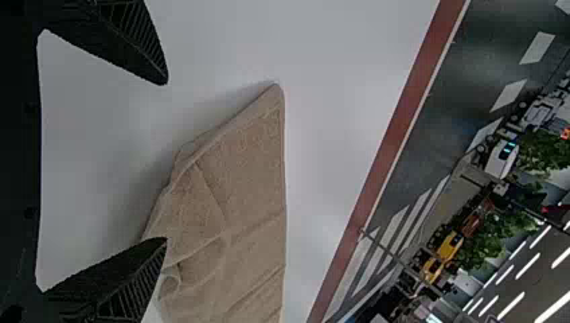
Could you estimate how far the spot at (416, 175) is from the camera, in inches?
171.9 in
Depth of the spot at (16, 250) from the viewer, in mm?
117 mm
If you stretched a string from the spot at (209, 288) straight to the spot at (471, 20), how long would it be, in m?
3.358 m
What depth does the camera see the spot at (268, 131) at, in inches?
14.3 in
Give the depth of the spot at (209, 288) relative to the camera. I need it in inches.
17.4 in
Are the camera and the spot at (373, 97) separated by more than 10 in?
Yes
